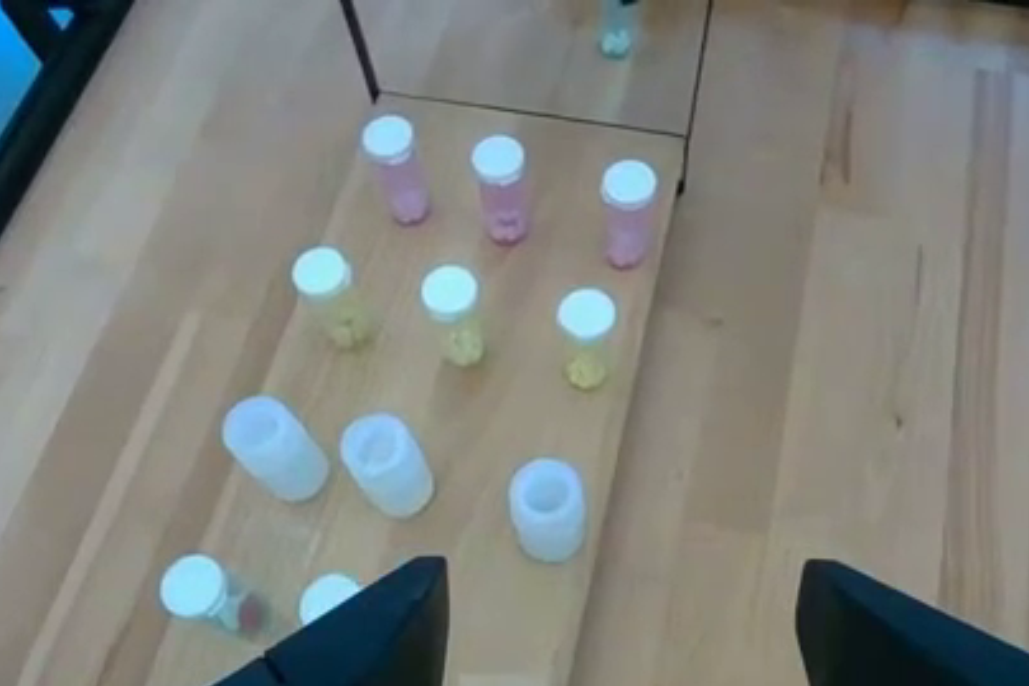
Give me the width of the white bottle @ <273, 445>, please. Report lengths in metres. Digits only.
0.032
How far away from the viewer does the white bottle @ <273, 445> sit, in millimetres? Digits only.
372
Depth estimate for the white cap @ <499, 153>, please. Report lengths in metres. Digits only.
0.423
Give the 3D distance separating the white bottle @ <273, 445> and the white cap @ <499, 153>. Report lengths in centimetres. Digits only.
18.8
